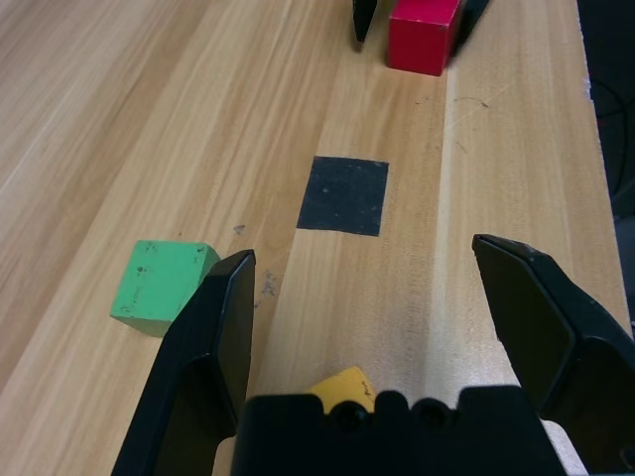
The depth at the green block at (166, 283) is 18.6 centimetres.
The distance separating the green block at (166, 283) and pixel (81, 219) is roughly 12.0 centimetres.
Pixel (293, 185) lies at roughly 25.5 centimetres from the camera.
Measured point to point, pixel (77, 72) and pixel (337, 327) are 31.3 centimetres apart.
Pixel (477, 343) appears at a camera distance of 19.3 centimetres.
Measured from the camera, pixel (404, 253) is 22.1 centimetres away.
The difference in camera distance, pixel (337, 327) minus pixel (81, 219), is -5.6 centimetres.
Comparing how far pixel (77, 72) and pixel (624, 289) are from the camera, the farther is pixel (77, 72).
